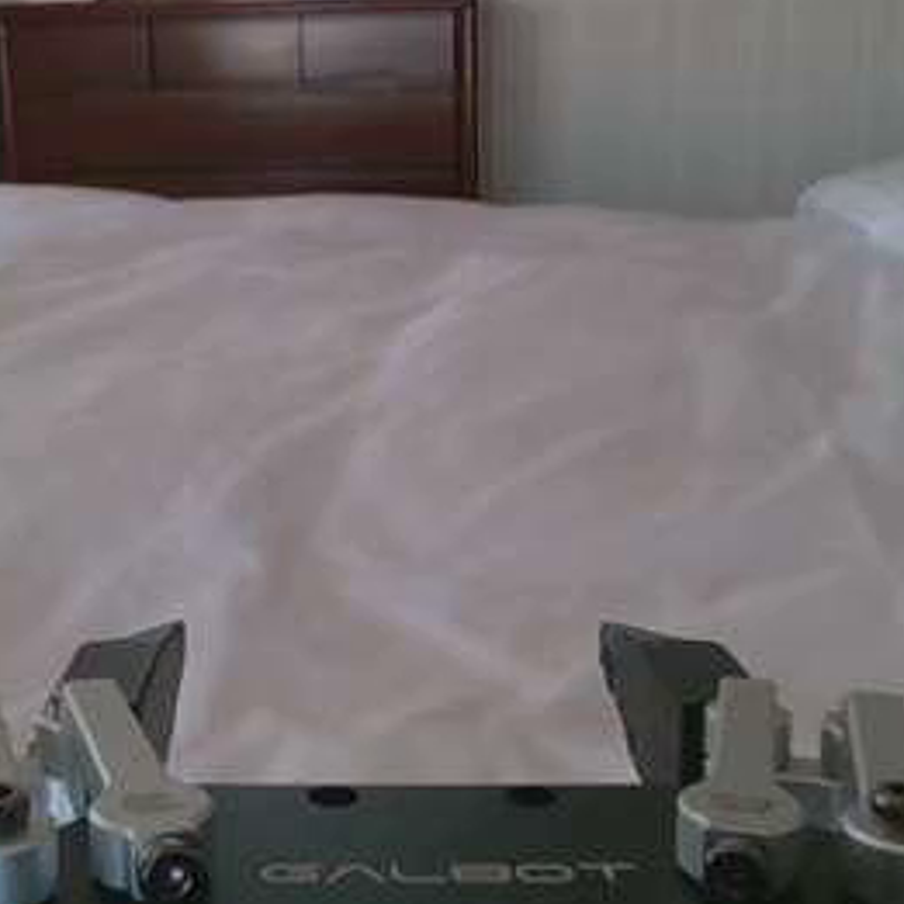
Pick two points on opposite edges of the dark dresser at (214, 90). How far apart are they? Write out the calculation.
True span ≈ 110.6 cm
Edge pixels: (5, 90), (476, 90)
Span in the image = 476 - 5 = 471 px
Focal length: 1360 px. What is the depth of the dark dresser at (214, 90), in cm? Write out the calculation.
Distance = focal length * true span / span in the image = 1360 * 110.6 / 471 = 319.4 cm
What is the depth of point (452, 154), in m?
3.067
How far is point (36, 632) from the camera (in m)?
0.544
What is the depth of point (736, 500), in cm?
63.1
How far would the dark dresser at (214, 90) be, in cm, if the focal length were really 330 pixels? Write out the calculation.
Distance = focal length * true span / span in the image = 330 * 110.6 / 471 = 77.5 cm
